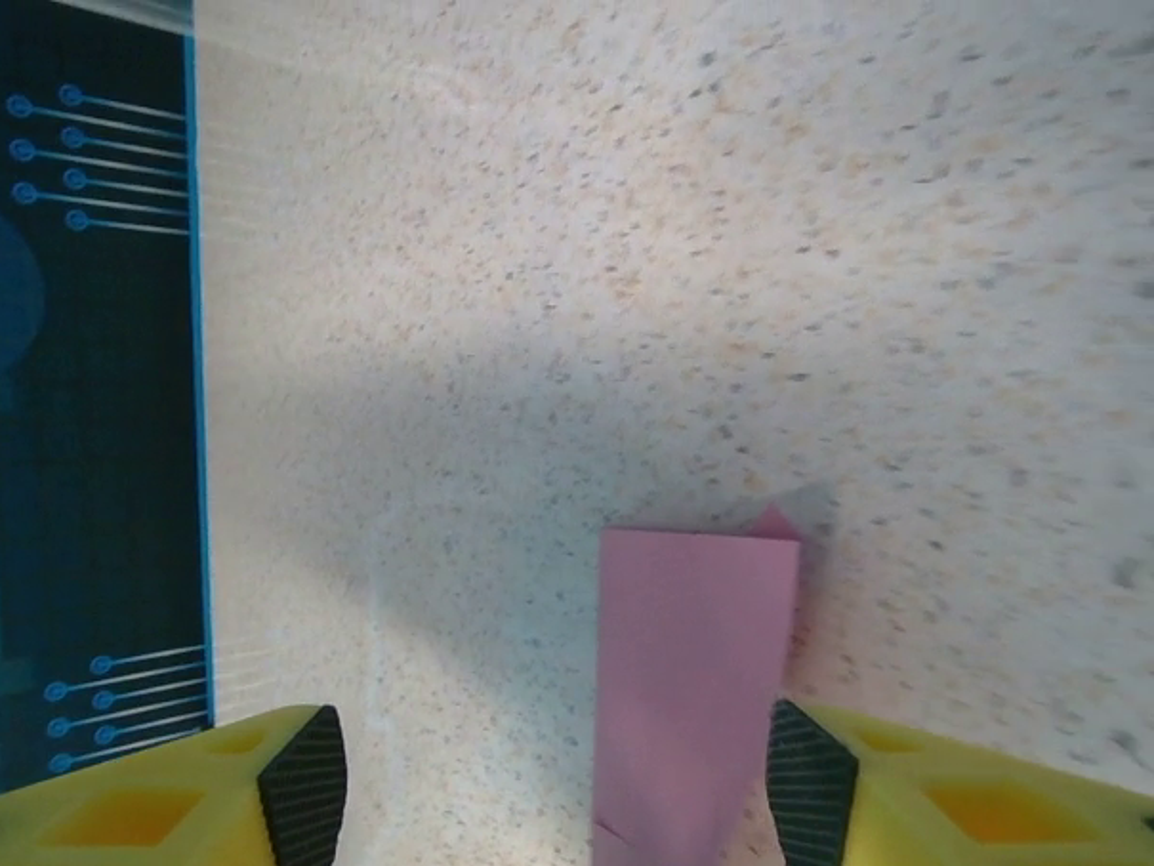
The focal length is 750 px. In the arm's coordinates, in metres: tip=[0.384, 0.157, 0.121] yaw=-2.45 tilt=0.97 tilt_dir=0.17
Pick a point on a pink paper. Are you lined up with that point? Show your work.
Pink paper: pixel (693, 605)
Spot straight below the gripper: (966, 607)
Gap right in the picture ≈ -0.078 m
Gap up in the picture ≈ -0.013 m
Picture right, in the arm's axes = (cos(yaw), sin(yaw)) = (cos(-2.45), sin(-2.45)) = (-0.770, -0.638)
Picture up, in the arm's axes = (-sin(yaw), cos(yaw)) = (0.638, -0.770)
Move = gap right × picture right + gap up × picture up = -0.078 × (-0.770, -0.638) + (-0.013) × (0.638, -0.770) = (0.052, 0.060) m
Goal = tip + move = (0.384, 0.157) + (0.052, 0.060) = (0.436, 0.217) m
Length of the move = √(0.052² + 0.060²) = 0.079 m
Lined up (within 0.02 m)? 0.079 ≥ 0.02, so no
